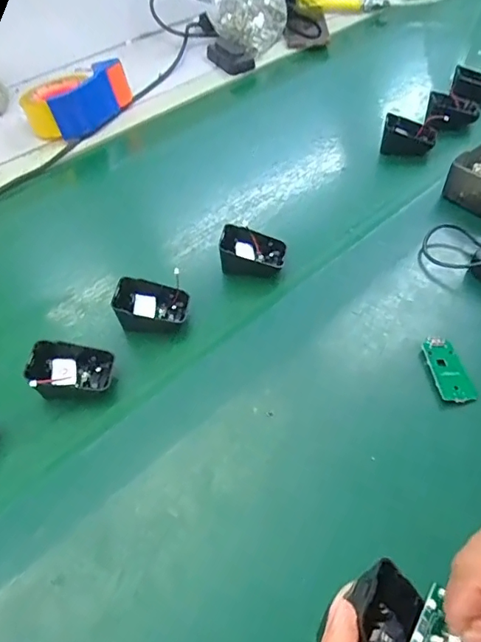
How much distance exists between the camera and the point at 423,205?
1.860ft

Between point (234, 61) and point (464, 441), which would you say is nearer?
point (464, 441)

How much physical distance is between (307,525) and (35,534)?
0.192m

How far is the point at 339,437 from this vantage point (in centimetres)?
39.3

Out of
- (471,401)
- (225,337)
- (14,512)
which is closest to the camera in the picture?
(14,512)

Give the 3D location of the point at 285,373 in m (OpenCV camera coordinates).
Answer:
(0.040, 0.046, 0.430)

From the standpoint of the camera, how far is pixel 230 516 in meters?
0.355

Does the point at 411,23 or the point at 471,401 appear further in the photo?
the point at 411,23

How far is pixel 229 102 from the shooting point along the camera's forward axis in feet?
2.856

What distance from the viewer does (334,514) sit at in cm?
35.5

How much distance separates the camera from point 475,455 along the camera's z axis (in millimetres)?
381

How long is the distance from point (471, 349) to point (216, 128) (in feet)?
1.935

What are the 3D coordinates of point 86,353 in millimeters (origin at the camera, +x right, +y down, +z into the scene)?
(-136, 29, 436)

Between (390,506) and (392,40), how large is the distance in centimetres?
97.5

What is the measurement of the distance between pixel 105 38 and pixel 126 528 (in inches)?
44.79

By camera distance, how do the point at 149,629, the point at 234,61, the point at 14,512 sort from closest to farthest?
the point at 149,629 < the point at 14,512 < the point at 234,61

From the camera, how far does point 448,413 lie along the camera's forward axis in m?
0.405

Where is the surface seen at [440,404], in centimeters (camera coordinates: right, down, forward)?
(16.6, 6.9, 41.0)

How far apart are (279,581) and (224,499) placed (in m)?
0.066

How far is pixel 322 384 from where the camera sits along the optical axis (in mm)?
420

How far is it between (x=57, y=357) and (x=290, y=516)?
238 millimetres

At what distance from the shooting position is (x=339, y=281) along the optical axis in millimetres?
507
